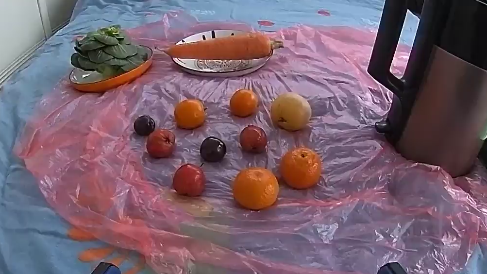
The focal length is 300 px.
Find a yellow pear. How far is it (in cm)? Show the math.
Pixel: (289, 112)
Endpoints: (271, 103), (309, 119)
Size in the image = √((309 - 271)² + (119 - 103)²) = 41 px
Physical size ≈ 5.2 cm
Depth = focal length · physical size / size in the image = 300 · 5.2 / 41 = 38.0 cm
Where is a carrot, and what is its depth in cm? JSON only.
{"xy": [249, 44], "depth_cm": 49.4}
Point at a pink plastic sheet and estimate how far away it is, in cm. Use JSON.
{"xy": [376, 209], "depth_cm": 28.7}
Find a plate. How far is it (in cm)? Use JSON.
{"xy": [195, 66], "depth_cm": 48.9}
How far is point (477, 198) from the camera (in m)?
0.29
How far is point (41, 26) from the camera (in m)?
1.02
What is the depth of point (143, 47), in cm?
54.8
